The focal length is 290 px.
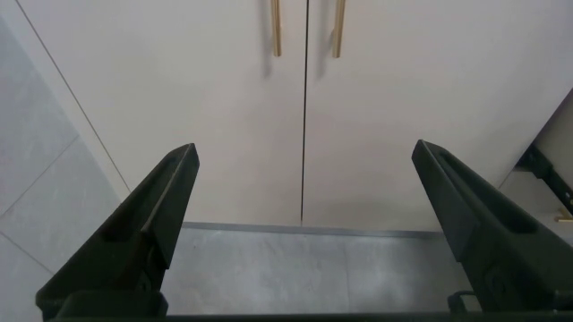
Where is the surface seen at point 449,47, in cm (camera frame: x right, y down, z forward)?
(21.3, -15.1, 37.8)

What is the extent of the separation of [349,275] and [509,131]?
446 mm

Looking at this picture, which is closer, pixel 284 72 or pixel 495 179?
pixel 284 72

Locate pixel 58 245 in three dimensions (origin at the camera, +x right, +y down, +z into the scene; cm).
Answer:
(-40.2, 14.5, 50.9)

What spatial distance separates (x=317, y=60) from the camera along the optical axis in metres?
0.401

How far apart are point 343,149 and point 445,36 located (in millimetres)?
219

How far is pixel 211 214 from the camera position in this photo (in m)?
0.650

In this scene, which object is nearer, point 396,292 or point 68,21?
point 68,21

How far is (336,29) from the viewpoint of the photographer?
36.7 centimetres

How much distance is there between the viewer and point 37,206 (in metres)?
0.461

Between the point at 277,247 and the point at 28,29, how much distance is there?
622mm

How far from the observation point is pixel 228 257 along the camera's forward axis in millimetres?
729

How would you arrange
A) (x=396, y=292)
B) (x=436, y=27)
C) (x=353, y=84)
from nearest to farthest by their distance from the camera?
1. (x=436, y=27)
2. (x=353, y=84)
3. (x=396, y=292)

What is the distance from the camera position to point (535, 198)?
55.8 cm

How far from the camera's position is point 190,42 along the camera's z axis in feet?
1.304

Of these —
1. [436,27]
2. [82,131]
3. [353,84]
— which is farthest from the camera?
[82,131]

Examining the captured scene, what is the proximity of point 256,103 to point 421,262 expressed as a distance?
571 mm

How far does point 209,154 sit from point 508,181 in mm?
549

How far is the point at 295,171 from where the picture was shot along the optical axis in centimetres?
54.5

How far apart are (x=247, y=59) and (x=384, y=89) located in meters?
0.201

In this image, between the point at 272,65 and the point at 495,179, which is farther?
the point at 495,179

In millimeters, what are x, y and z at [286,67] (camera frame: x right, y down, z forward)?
(1, -135, 412)

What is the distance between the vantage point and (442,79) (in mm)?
407
